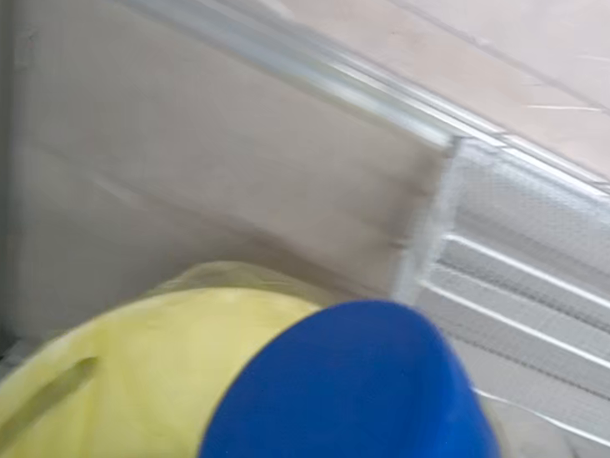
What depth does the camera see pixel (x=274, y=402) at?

7.2 centimetres

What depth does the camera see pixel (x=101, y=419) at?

42.8 centimetres

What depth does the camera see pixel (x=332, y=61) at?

41.8 centimetres

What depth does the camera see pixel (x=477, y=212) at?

44.0 centimetres

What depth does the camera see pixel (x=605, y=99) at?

37.0 centimetres

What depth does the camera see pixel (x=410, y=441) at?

6.3 centimetres

